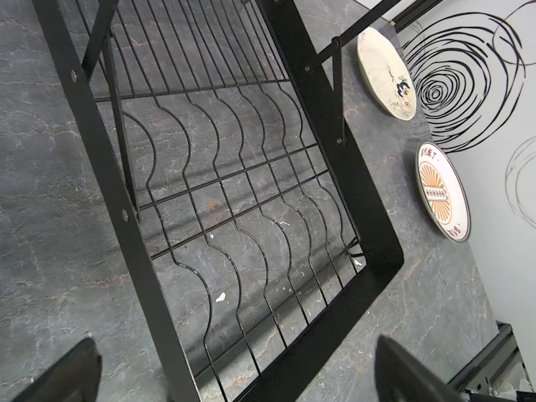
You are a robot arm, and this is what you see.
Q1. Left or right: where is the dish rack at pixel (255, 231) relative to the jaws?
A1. right

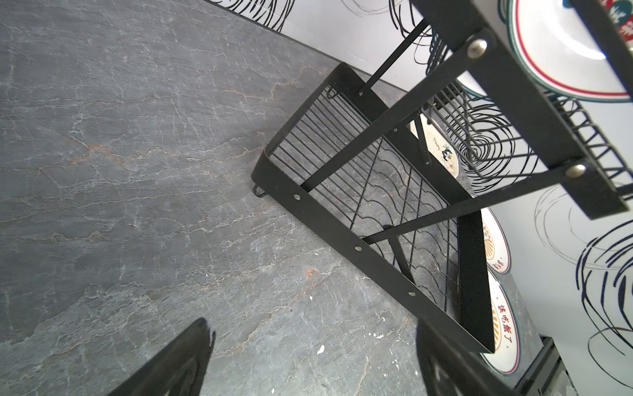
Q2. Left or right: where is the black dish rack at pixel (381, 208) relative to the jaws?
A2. right

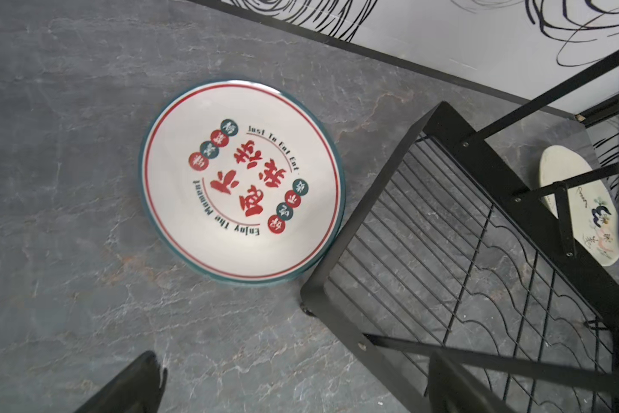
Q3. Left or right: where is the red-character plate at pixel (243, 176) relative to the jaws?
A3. left

